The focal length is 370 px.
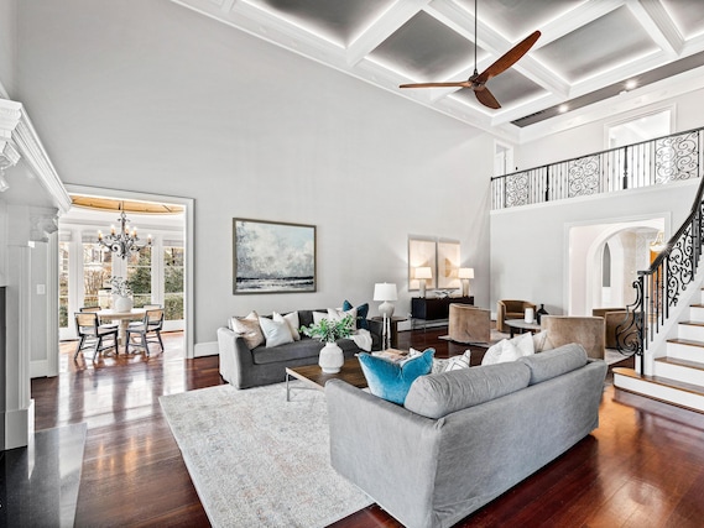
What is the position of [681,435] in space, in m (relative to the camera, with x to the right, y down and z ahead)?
(2.59, 1.35, 2.87)

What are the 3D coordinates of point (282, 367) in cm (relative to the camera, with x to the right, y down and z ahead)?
(-78, 117, 417)

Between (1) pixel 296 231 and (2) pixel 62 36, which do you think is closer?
(2) pixel 62 36

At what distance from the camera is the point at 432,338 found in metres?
6.84

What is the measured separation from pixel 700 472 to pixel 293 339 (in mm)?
3694

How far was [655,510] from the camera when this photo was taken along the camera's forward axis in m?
1.97

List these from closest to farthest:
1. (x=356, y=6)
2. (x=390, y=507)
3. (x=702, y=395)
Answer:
(x=390, y=507)
(x=702, y=395)
(x=356, y=6)

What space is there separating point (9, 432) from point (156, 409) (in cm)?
100

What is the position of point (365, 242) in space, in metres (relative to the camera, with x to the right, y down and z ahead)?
(0.26, -0.40, 7.04)

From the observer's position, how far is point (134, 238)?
261 inches

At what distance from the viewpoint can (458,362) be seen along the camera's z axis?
8.14ft

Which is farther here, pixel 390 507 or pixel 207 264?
pixel 207 264

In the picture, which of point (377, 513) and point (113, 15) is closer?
point (377, 513)

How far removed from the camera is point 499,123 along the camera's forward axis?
893 cm

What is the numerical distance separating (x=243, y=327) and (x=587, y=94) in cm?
834

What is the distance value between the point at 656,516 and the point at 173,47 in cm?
673

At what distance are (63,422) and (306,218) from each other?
4.15 meters

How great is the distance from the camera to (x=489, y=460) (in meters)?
1.93

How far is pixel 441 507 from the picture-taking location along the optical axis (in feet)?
5.74

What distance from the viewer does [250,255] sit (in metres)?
5.75

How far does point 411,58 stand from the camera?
6.63 metres

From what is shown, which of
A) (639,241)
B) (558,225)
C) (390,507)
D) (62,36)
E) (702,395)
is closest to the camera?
(390,507)

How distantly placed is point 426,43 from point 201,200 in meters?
4.48
